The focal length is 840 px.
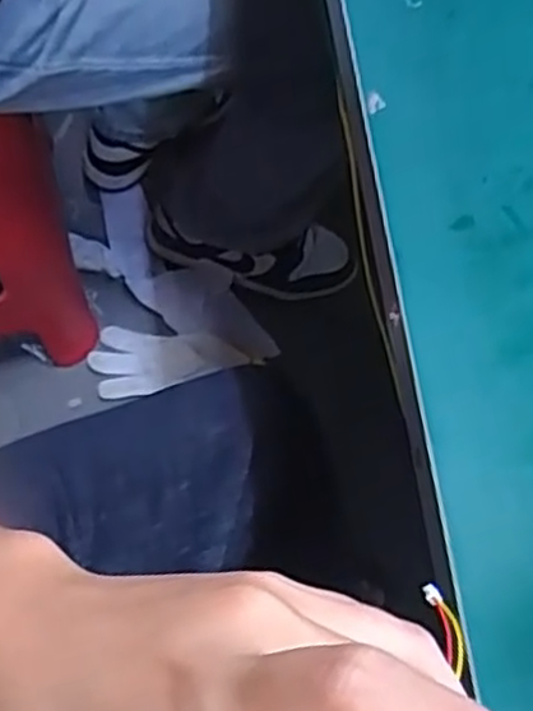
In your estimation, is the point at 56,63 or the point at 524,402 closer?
the point at 524,402

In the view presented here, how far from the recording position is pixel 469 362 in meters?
0.30

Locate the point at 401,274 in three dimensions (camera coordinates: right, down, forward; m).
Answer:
(0.048, -0.028, 0.310)

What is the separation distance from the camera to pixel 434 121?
331 millimetres

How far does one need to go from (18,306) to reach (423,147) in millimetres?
739

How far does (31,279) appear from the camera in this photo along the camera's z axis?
3.186 feet

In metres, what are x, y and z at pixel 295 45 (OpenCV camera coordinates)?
(0.019, -0.217, 0.635)

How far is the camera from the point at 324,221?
1.05m

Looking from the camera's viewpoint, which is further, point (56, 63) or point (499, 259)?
point (56, 63)

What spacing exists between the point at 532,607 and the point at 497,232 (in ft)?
0.44

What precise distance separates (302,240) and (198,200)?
156mm

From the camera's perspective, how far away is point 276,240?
1031 mm

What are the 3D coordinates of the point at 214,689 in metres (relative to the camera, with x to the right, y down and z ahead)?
(-0.010, 0.065, 0.157)

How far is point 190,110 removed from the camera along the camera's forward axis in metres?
1.01

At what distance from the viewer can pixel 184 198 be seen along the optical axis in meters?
0.98

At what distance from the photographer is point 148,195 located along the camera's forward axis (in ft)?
3.76

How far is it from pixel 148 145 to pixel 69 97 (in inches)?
17.55

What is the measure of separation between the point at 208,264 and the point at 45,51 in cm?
50.3

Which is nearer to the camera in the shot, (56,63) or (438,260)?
(438,260)

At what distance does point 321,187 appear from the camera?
900mm

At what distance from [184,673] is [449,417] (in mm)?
158
